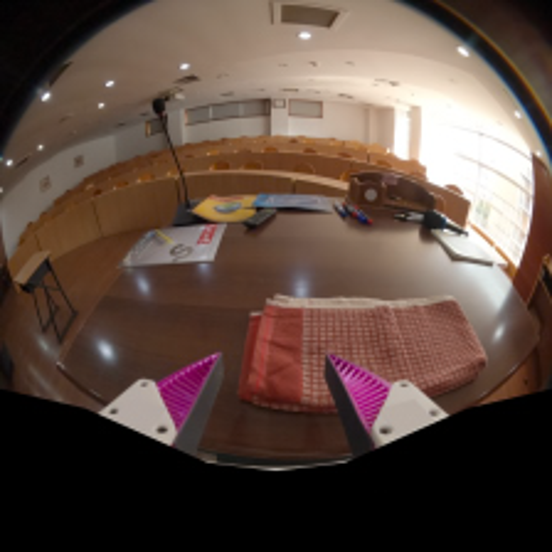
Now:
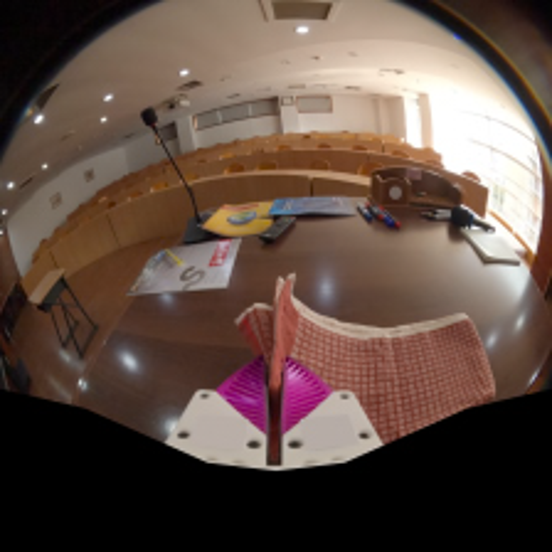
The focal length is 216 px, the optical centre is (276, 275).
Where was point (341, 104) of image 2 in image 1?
[331, 111]
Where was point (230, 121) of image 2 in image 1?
[220, 119]
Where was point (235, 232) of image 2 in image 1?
[221, 219]
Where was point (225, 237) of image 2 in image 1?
[211, 222]
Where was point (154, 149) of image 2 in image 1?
[143, 140]
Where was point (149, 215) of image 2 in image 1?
[132, 205]
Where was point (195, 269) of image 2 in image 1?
[184, 246]
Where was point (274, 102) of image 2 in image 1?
[266, 103]
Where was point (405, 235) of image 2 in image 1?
[377, 232]
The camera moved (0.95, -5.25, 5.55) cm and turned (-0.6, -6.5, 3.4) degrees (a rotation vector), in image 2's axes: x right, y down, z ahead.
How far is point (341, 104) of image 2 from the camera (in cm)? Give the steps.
Match in image 1: (331, 111)
Lens distortion: too large to triangulate
Estimated depth ≈ 511.1 cm
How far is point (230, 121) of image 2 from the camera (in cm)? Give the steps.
Match in image 1: (220, 119)
Lens distortion: too large to triangulate
Estimated depth ≈ 580.2 cm
